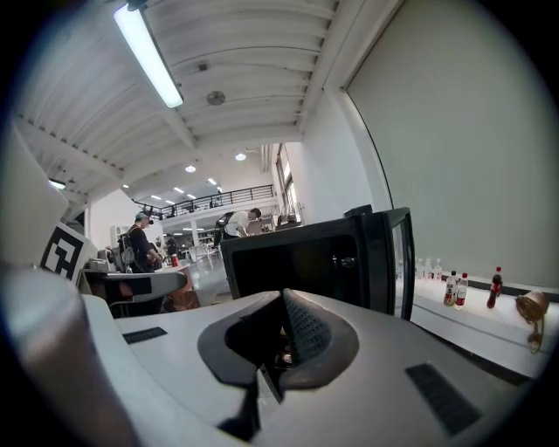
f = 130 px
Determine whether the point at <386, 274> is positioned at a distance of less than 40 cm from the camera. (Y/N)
Y.
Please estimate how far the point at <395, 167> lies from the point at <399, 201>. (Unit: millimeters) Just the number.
318
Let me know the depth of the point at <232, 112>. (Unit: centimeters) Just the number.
166.4
